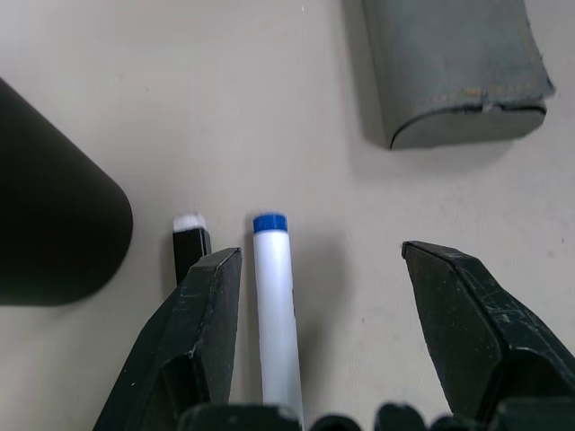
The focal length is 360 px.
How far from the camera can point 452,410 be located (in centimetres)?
7.5

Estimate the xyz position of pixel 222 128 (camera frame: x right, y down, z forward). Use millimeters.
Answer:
(-30, -40, 162)

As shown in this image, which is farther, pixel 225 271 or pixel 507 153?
pixel 507 153

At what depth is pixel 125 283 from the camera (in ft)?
0.476

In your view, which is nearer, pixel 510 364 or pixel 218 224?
pixel 510 364

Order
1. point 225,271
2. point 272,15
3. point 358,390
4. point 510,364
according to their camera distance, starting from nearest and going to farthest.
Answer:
point 510,364 → point 225,271 → point 358,390 → point 272,15

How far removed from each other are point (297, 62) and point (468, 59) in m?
0.074

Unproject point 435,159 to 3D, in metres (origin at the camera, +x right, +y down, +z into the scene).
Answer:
(0.061, -0.024, 0.149)

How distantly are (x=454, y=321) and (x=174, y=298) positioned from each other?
2.27 inches

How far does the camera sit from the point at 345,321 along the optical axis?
134mm

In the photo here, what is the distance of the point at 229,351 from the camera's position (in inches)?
3.22

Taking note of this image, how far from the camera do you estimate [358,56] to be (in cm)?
16.5

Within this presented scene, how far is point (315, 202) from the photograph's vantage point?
0.148 m

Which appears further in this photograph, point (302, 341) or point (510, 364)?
point (302, 341)

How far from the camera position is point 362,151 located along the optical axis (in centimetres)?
15.2

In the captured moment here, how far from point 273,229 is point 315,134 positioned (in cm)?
5.0

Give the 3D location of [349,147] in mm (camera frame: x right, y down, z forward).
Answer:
(26, -30, 153)

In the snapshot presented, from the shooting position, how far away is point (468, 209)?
14.3 cm

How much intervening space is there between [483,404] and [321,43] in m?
0.161

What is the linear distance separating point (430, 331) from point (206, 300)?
5.5 cm

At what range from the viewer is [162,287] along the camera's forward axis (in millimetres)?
143

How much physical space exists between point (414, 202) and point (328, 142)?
44mm

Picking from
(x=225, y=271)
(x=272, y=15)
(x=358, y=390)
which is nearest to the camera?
(x=225, y=271)
